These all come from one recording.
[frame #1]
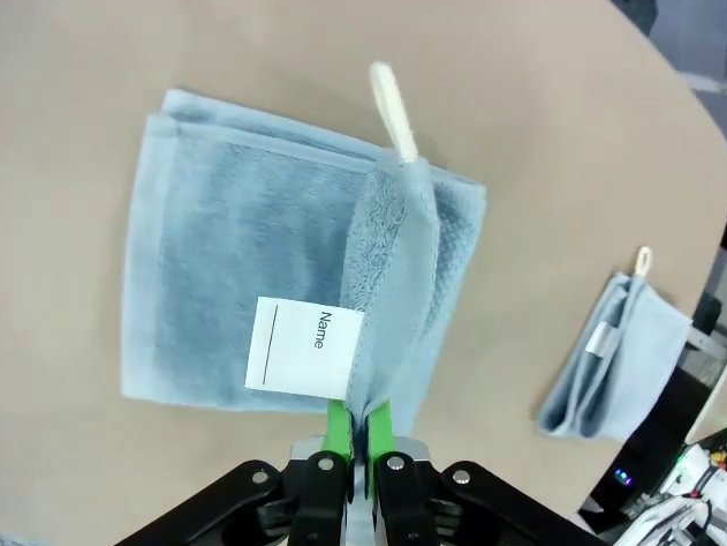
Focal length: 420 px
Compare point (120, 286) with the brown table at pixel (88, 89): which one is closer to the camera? the brown table at pixel (88, 89)
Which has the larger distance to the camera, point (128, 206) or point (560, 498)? point (560, 498)
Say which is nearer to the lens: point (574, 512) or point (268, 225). point (268, 225)
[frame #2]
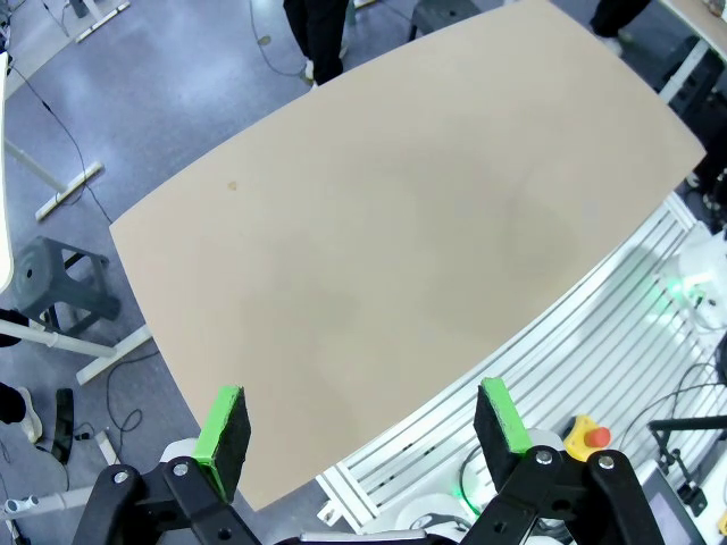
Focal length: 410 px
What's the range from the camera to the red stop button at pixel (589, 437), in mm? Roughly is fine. 613 mm
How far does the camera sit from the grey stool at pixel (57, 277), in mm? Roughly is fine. 1264 mm
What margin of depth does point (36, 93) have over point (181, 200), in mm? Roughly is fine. 1353 mm
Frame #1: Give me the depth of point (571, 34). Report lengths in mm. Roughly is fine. 235 mm
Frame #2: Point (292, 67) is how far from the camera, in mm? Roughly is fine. 1914 mm
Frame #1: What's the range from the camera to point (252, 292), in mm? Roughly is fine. 232 mm
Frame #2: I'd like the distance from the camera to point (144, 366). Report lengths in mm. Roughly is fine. 1530 mm
